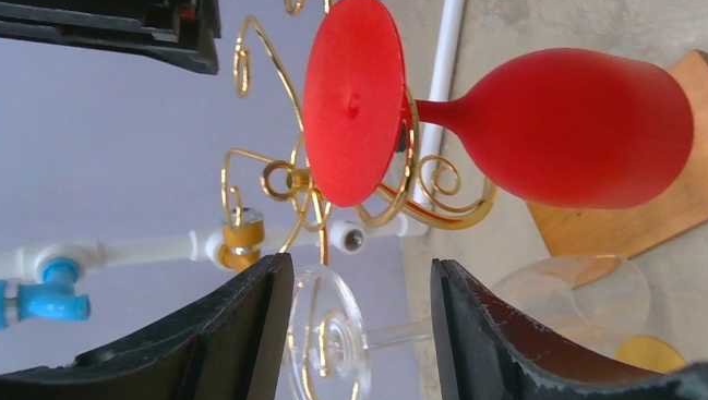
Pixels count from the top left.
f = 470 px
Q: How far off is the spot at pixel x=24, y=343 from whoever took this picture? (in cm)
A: Roughly 52 centimetres.
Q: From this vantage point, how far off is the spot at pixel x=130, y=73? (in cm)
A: Roughly 61 centimetres.
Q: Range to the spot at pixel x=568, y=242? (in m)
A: Roughly 0.45 metres.
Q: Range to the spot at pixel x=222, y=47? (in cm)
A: Roughly 67 centimetres.
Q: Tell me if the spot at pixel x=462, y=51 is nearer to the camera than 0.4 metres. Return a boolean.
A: False
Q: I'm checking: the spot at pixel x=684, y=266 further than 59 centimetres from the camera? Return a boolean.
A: False
